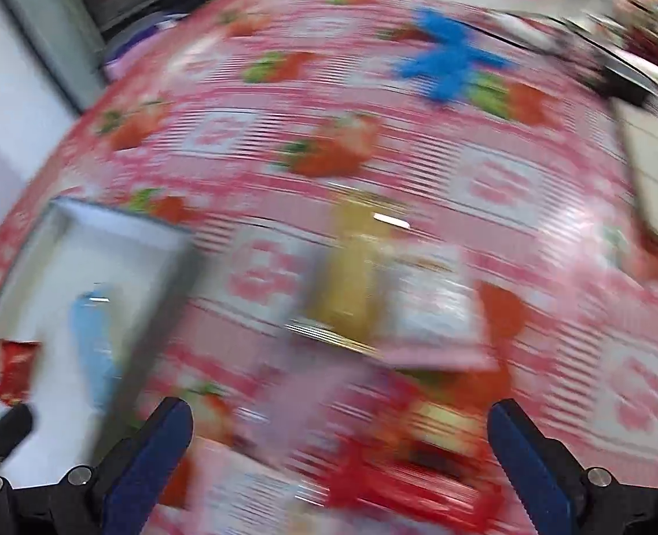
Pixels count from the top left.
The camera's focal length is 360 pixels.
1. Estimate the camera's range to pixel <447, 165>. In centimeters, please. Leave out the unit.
24.7
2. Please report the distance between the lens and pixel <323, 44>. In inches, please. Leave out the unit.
14.9
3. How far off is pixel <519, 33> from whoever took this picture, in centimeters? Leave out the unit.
33.1
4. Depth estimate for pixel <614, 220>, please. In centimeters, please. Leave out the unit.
20.1
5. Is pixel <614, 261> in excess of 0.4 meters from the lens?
no
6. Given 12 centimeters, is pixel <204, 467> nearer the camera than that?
no
